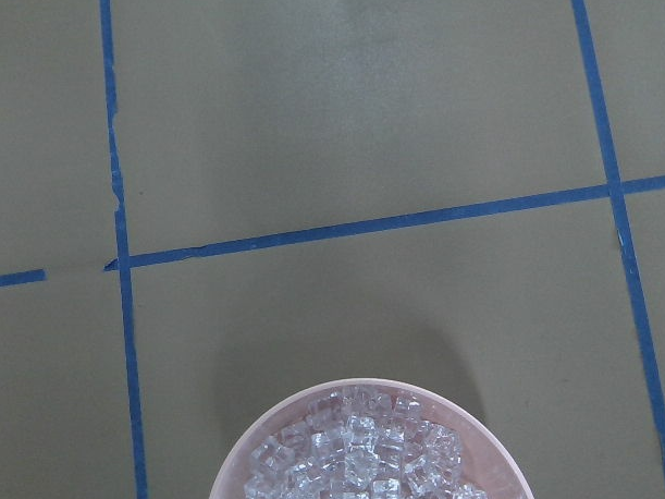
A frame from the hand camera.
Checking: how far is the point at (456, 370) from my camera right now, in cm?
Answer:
Somewhere near 39.5cm.
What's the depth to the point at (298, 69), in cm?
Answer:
Roughly 43.0cm.
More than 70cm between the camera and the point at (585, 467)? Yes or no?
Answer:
no
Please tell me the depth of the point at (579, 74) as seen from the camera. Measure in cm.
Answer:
I'd estimate 40.6cm.
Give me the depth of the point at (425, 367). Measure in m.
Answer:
0.398m.
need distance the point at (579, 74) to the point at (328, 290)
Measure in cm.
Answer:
Approximately 26.8cm.
